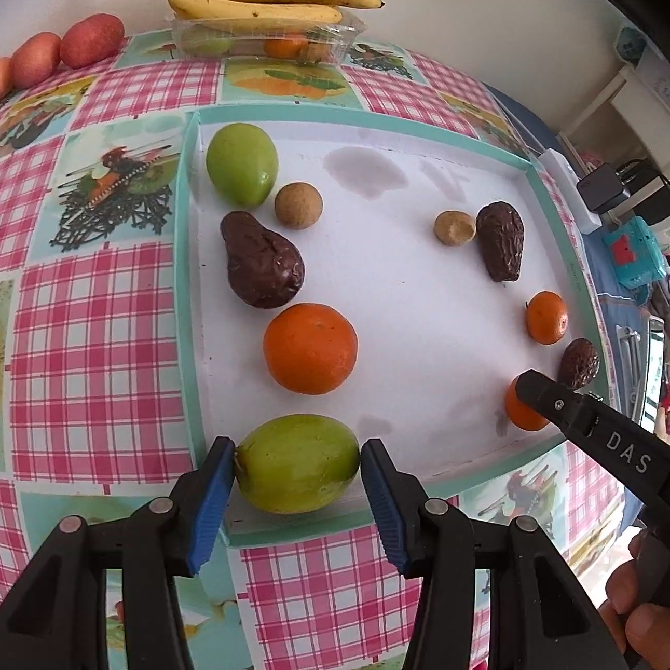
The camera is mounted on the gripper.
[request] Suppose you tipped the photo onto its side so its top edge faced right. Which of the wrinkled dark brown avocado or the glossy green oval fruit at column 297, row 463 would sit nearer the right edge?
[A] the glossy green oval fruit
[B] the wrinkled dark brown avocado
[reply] [B]
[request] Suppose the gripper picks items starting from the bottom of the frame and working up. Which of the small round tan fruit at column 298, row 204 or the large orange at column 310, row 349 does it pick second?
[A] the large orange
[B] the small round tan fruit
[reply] [B]
